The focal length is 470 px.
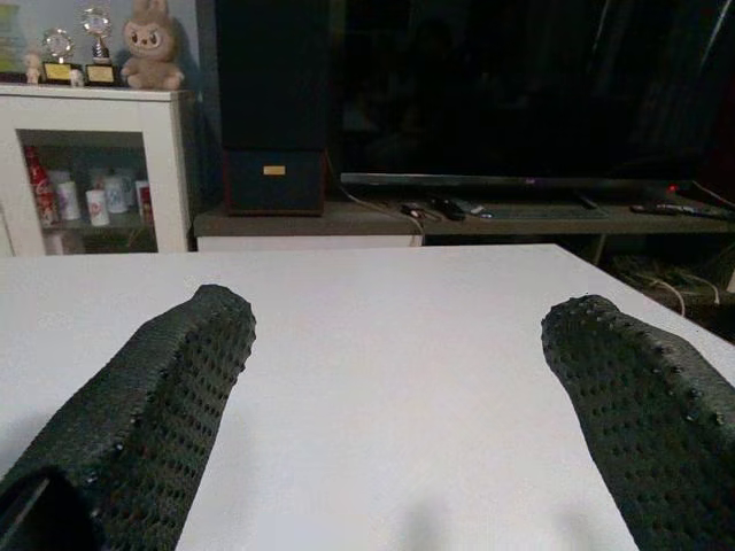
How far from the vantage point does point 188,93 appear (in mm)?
1062

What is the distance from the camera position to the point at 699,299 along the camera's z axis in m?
1.229

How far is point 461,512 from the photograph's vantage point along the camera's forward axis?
231mm

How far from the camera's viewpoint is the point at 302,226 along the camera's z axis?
3.349ft

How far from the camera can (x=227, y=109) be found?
94.4 centimetres

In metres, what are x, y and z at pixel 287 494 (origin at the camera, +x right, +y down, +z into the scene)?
(-0.041, 0.115, 0.237)

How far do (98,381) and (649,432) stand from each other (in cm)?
8.3

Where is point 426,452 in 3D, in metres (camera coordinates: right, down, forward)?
(0.034, 0.105, 0.266)

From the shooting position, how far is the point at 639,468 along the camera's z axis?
0.246 feet

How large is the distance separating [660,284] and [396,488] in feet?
4.146

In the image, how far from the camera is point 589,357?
0.089 metres

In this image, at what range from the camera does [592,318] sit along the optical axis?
0.089 metres

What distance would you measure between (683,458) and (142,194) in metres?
1.096

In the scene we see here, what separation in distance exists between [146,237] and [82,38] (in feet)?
1.616

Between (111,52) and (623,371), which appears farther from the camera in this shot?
(111,52)

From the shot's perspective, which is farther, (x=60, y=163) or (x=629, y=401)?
(x=60, y=163)

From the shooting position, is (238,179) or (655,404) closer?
(655,404)

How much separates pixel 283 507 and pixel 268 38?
0.887 meters

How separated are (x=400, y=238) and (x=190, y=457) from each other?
987 mm

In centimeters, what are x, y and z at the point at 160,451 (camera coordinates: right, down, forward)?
(-3.0, 2.6, 6.6)

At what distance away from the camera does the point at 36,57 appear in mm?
1027
